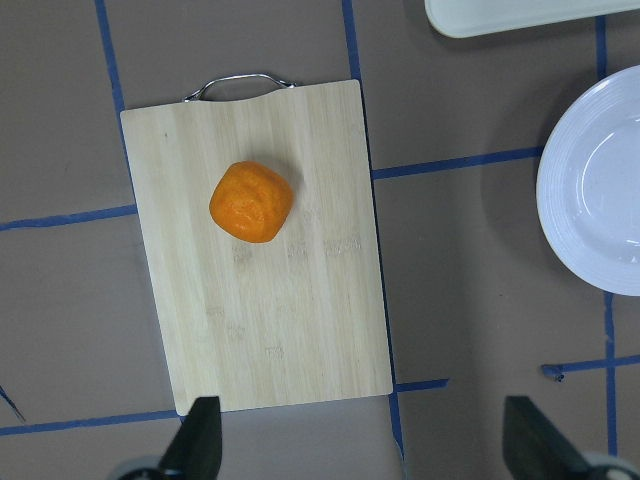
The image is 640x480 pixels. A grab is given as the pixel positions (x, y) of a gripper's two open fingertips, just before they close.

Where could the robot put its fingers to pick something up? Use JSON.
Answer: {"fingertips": [[210, 180], [296, 223]]}

